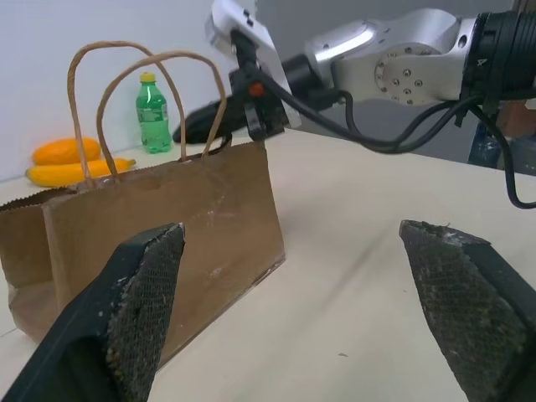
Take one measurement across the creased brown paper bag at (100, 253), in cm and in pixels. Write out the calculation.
True size ≈ 20.3 cm
Edge pixels: (18, 325), (228, 145)
Apparent size = √((228 − 18)² + (325 − 145)²) = 277 px
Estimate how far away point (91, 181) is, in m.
0.218
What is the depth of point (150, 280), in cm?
7.4
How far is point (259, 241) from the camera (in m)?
0.316
